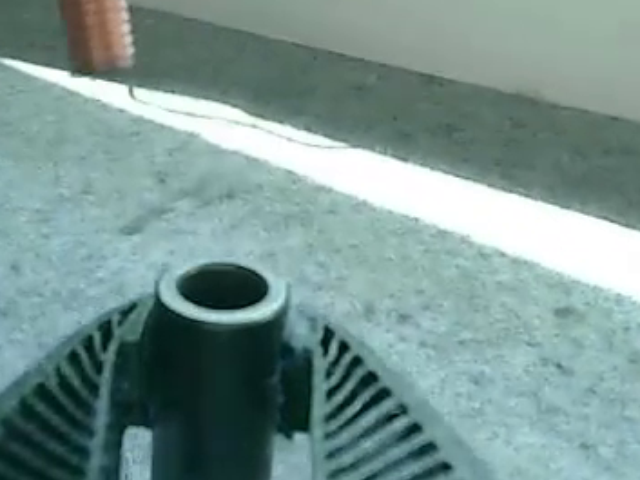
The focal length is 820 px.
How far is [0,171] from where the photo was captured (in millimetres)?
417

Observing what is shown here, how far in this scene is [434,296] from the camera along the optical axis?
1.104 feet

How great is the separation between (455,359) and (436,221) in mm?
88

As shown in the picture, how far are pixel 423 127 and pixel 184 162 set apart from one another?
133mm

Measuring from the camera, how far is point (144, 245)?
36.3 centimetres

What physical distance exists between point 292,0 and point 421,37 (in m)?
0.096

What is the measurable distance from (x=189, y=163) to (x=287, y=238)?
85 millimetres

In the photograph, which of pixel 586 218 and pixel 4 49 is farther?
pixel 4 49

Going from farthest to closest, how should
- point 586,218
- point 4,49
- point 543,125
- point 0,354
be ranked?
1. point 4,49
2. point 543,125
3. point 586,218
4. point 0,354

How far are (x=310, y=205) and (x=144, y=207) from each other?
80 mm

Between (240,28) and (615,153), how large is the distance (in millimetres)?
278

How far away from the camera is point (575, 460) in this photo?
0.273 m

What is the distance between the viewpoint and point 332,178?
0.409m

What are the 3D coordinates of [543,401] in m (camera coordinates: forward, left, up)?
(0.293, -0.076, -0.055)

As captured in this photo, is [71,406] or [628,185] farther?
[628,185]

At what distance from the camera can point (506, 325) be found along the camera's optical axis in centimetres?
32.4

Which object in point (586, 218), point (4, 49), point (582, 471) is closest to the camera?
point (582, 471)

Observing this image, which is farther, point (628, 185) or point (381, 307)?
point (628, 185)

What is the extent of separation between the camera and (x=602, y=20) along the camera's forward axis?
0.442m

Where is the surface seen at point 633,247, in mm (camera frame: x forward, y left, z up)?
(364, -134, -2)

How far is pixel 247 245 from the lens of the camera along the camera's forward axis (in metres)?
0.363

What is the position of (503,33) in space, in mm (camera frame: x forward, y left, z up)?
(476, -106, 120)

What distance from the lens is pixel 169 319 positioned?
0.111 m
